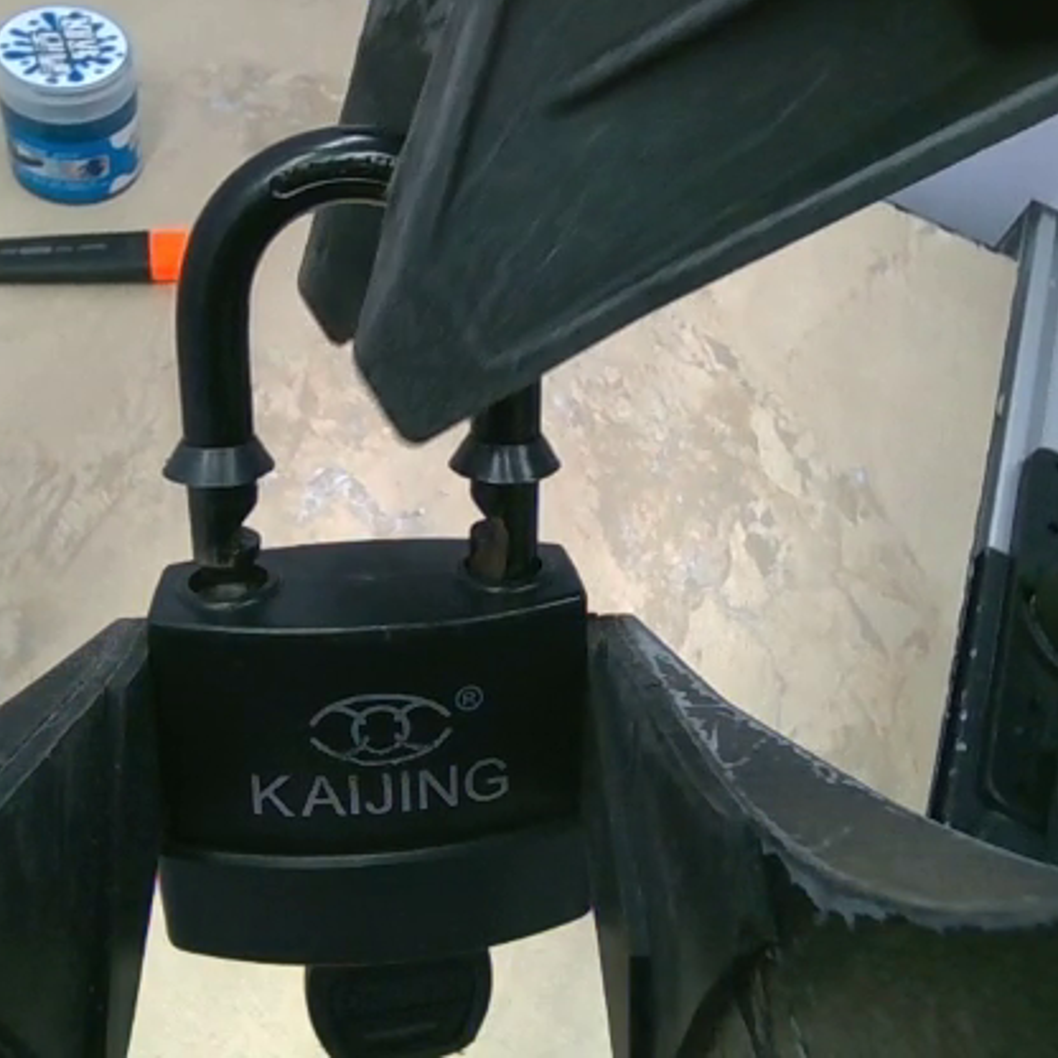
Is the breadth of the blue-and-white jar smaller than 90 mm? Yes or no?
Yes

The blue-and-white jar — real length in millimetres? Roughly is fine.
The longest visible dimension of the blue-and-white jar is 89 mm.

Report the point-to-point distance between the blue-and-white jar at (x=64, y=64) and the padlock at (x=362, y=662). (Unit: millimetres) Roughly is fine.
Straight-line distance, the blue-and-white jar at (x=64, y=64) to the padlock at (x=362, y=662): 453 mm.

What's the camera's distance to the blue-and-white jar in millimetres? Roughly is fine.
The estimated depth of the blue-and-white jar from the camera is 493 mm.

